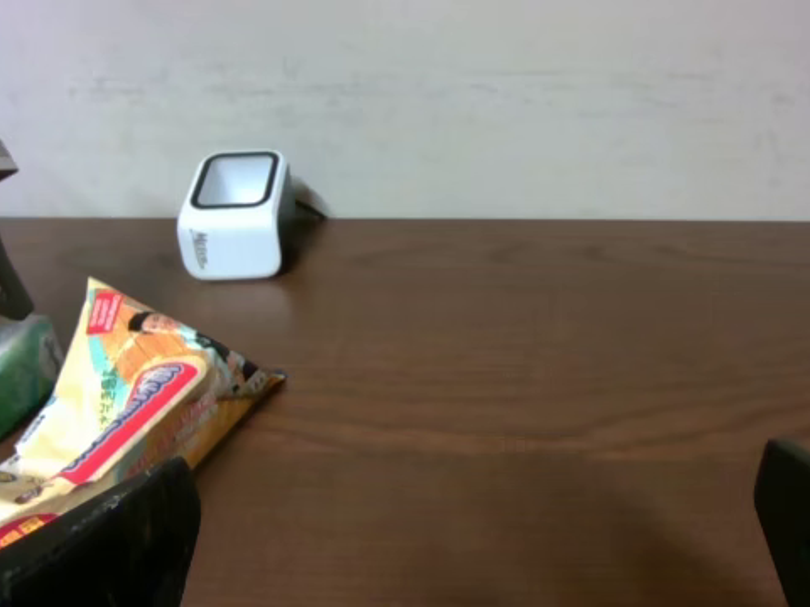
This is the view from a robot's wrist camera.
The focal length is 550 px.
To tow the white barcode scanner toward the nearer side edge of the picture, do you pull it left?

Yes.

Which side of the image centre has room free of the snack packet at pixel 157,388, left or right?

Right.

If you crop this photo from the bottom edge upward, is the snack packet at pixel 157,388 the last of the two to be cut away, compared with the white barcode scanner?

No.

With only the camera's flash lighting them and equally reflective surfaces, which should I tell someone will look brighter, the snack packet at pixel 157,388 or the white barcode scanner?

The snack packet.

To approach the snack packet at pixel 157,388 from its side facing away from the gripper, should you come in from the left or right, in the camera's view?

Left.

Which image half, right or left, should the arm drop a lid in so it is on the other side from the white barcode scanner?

Right.

